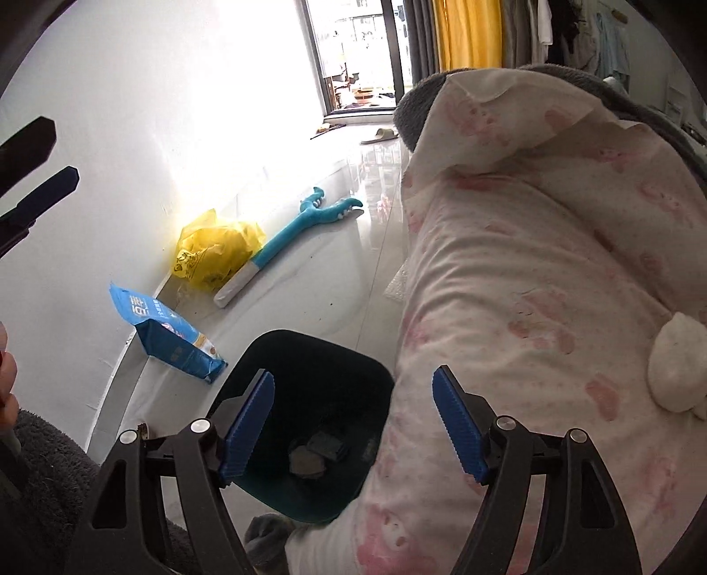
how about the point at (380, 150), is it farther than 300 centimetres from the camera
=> no
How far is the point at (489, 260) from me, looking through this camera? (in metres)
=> 0.19 metres
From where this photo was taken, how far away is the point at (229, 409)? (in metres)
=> 0.08 metres
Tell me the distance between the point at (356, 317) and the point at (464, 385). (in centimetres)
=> 58 centimetres
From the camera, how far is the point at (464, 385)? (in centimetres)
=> 14 centimetres
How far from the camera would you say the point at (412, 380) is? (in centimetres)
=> 19 centimetres
